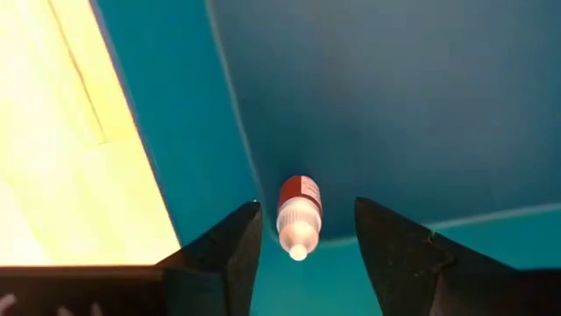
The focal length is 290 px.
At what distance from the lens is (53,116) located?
0.141m

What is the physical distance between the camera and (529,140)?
127 millimetres

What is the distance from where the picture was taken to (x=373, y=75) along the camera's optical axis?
0.407 ft

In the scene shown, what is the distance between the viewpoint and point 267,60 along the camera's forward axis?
4.94 inches

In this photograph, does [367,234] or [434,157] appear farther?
[434,157]

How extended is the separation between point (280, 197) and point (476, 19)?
110mm

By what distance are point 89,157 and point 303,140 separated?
111 mm

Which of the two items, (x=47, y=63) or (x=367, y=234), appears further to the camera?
(x=47, y=63)

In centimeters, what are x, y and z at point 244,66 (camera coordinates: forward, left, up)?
(12.7, 1.6, 4.2)

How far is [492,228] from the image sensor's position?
141 mm

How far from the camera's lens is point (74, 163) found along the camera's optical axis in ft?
0.487

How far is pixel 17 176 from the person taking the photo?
0.503 ft

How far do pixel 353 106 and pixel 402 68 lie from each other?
0.085ft

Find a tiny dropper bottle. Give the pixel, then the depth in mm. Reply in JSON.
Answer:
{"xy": [298, 213], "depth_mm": 112}

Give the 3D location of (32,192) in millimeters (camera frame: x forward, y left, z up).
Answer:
(156, 138, -18)

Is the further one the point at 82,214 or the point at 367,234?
the point at 82,214

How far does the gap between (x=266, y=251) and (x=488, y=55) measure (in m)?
0.136

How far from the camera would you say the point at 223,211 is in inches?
4.59
